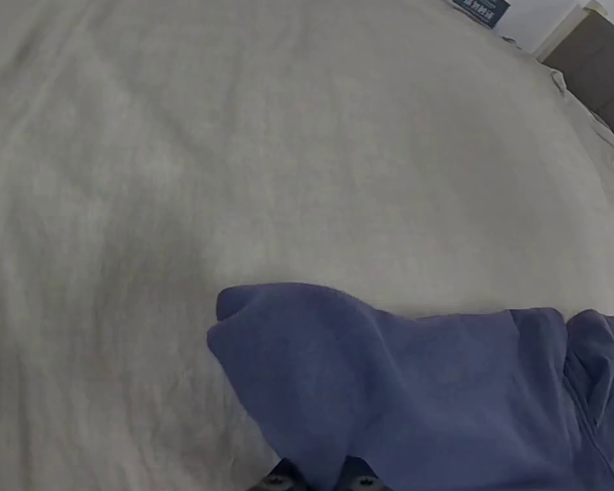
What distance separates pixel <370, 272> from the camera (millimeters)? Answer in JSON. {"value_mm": 188}
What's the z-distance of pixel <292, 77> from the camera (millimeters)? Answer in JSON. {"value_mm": 254}
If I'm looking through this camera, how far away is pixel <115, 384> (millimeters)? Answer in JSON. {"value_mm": 113}
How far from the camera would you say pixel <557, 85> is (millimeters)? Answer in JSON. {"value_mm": 792}
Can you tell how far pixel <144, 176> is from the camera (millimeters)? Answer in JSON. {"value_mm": 163}
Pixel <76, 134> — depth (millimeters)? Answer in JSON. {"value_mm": 160}
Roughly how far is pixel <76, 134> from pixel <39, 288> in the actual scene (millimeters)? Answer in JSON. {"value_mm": 85}
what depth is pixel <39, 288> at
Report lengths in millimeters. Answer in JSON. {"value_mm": 118}
